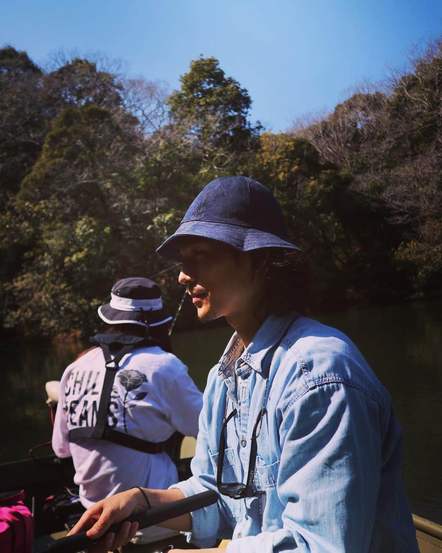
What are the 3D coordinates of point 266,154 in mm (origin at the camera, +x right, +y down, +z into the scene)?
(1099, -2958, 13258)

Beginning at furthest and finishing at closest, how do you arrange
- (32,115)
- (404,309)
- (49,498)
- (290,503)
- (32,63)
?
(32,63) > (32,115) > (404,309) > (49,498) > (290,503)

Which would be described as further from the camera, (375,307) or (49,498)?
(375,307)

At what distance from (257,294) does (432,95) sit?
894cm

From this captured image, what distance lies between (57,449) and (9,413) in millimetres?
7199

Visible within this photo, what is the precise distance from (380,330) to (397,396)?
3210 mm

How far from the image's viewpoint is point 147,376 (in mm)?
1814

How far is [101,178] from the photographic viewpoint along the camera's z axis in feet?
42.6

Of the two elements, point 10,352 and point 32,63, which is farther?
point 32,63

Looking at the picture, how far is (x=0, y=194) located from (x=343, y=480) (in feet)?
49.0

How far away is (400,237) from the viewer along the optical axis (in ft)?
30.9

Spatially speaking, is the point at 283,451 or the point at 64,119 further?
the point at 64,119

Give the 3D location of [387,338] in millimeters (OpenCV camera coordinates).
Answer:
(3075, 1146, 10086)

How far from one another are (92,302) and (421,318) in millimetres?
6694

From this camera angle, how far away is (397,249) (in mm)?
9391

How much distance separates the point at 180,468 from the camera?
7.14 feet

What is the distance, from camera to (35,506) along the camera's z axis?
102 inches

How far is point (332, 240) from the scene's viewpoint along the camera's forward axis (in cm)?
1157

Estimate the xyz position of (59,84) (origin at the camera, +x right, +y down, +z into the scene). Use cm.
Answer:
(-483, -572, 1633)

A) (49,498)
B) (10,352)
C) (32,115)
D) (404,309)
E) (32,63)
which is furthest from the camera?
(32,63)

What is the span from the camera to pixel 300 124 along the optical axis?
13.7m

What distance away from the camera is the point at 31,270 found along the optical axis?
1271cm

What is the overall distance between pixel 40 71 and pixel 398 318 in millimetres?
14700
